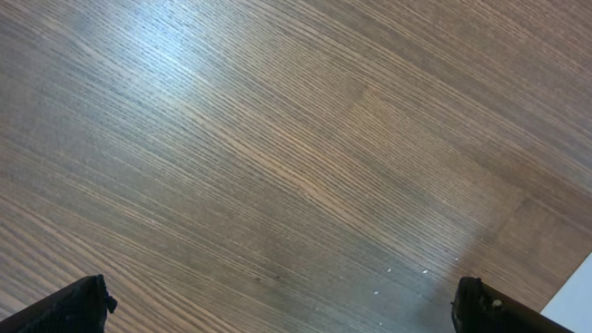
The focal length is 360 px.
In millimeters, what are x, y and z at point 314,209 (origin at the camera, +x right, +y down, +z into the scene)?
(14, 35, 292)

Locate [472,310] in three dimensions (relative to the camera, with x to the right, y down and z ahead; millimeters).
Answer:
(42, 35, 88)

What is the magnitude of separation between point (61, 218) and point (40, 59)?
4.80 inches

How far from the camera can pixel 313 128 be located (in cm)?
28.5

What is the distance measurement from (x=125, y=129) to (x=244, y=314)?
0.579ft

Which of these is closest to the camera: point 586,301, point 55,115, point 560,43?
point 55,115

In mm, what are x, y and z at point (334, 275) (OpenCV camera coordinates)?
(31, 90, 300)

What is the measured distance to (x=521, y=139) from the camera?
302 mm

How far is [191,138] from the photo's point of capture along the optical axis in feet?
0.908

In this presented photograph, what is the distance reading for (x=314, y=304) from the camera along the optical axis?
0.989 ft

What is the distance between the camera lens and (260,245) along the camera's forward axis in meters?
0.291

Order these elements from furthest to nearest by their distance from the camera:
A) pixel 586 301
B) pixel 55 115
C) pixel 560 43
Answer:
1. pixel 586 301
2. pixel 560 43
3. pixel 55 115

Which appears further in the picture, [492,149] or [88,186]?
[492,149]

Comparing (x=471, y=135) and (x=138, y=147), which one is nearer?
(x=138, y=147)

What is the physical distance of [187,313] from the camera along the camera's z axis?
0.293 meters

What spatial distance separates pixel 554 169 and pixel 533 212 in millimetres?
39

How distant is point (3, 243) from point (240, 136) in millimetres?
205

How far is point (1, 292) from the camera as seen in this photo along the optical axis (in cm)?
27.6

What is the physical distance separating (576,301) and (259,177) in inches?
11.74

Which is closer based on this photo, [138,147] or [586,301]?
[138,147]

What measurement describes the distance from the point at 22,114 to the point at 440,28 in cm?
32.7

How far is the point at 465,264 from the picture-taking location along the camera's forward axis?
31.0cm

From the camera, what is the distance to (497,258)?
0.312m
